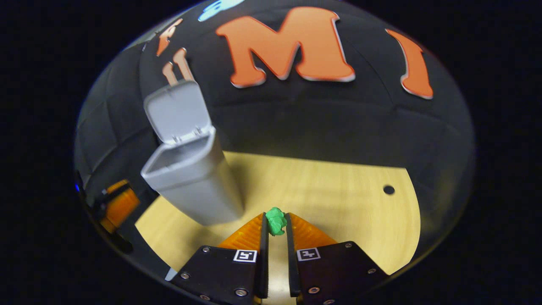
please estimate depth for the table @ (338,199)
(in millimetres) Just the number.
419
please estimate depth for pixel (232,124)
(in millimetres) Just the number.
614
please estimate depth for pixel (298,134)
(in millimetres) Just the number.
542
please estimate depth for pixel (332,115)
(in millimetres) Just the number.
422
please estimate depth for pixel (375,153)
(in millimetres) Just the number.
454
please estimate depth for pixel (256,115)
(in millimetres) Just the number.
534
